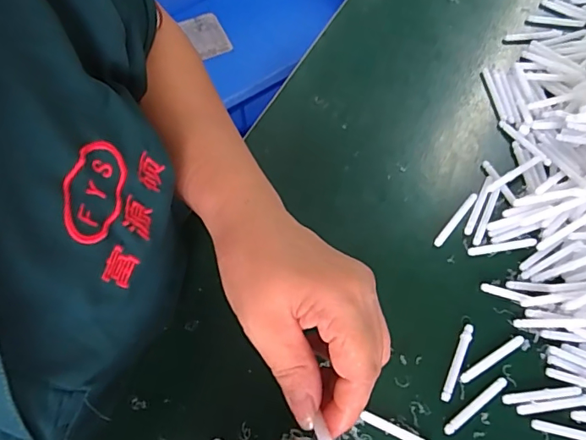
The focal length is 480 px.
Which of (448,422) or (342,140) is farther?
(342,140)

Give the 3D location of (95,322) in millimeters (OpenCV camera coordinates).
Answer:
(-92, 48, 235)

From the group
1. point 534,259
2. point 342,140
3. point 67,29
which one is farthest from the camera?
point 342,140

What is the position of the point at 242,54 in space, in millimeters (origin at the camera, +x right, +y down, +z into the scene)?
(-90, -299, 880)

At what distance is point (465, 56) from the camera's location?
0.455 meters

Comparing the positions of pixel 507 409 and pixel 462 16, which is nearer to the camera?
pixel 507 409

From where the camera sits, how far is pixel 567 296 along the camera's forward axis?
36.3 centimetres

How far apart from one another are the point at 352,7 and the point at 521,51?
0.173 meters

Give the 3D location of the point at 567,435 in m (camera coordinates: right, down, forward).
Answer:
(0.199, 0.156, 0.334)

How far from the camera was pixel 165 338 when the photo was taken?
1.194 feet

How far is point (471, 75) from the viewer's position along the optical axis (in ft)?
1.466

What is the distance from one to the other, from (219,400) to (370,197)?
0.199 meters

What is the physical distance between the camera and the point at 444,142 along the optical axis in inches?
16.58

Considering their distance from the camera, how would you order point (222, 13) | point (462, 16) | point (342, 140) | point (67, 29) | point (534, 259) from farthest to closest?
1. point (222, 13)
2. point (462, 16)
3. point (342, 140)
4. point (534, 259)
5. point (67, 29)

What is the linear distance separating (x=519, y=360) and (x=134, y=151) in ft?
1.010

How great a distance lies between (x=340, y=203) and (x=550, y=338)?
0.645 feet

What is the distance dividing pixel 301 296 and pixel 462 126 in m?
0.271

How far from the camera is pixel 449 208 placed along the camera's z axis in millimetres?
399

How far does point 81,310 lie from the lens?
0.226 meters

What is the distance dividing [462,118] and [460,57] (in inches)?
2.68

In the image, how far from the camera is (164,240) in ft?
0.903

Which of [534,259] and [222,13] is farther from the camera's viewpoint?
[222,13]

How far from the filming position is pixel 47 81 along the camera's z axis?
0.208 m
